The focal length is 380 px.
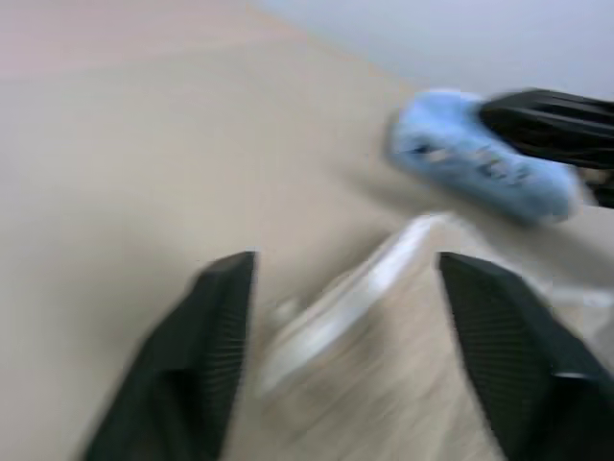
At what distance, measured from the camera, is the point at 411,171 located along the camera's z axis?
1.098 ft

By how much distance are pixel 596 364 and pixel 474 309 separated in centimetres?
2.7

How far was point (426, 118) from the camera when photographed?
0.336 metres

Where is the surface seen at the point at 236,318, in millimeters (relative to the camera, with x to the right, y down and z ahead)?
(-16, 19, 82)

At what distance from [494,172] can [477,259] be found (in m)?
0.245

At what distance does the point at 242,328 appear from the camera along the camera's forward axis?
0.087 m

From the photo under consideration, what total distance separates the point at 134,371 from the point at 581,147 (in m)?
0.204

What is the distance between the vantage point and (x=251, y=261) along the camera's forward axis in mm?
100

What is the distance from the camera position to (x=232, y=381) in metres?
0.079

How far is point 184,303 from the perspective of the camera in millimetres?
74

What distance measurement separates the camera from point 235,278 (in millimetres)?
83

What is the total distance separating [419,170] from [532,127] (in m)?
0.156

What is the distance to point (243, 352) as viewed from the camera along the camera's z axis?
8.7cm

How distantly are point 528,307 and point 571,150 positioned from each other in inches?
5.77

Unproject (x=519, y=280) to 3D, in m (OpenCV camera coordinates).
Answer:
(0.044, 0.010, 0.079)

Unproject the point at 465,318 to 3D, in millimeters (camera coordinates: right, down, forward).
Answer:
(38, 21, 91)

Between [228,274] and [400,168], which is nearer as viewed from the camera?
[228,274]

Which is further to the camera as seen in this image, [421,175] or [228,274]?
[421,175]

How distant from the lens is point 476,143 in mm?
311
